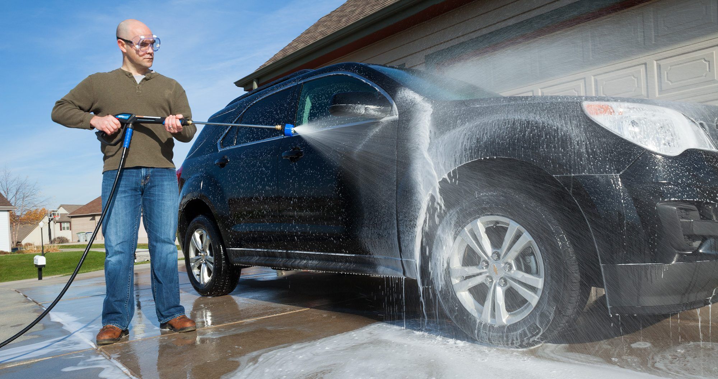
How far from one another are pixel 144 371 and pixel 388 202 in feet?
5.19

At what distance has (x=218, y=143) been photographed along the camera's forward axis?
4859 mm

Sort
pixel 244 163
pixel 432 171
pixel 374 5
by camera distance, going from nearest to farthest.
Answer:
pixel 432 171
pixel 244 163
pixel 374 5

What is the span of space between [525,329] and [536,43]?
17.0 feet

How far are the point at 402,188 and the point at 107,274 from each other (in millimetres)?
1972

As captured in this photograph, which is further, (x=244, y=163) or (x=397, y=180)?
(x=244, y=163)

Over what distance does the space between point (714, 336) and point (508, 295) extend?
1.08 metres

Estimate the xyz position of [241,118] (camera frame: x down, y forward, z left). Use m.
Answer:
(-0.64, 4.79, 1.06)

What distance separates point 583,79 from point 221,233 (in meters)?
4.44

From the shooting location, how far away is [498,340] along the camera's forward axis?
262 centimetres

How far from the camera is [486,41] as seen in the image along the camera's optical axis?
7.39 m

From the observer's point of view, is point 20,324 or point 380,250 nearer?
point 380,250

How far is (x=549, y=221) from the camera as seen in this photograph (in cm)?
245

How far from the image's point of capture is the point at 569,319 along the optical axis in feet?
7.93

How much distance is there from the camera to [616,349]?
8.35 ft

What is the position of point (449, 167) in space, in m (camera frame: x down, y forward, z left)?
(-0.12, 2.90, -0.49)

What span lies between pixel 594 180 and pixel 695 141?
494 millimetres

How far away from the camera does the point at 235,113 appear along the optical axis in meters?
4.92

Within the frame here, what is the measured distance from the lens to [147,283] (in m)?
7.05

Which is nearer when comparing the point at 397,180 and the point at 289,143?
the point at 397,180

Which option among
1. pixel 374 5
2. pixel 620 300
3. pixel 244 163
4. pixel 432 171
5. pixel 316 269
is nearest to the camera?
pixel 620 300

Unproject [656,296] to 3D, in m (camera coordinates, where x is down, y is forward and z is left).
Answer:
(0.45, 2.23, -1.24)

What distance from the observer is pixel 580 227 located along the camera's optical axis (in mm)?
2400
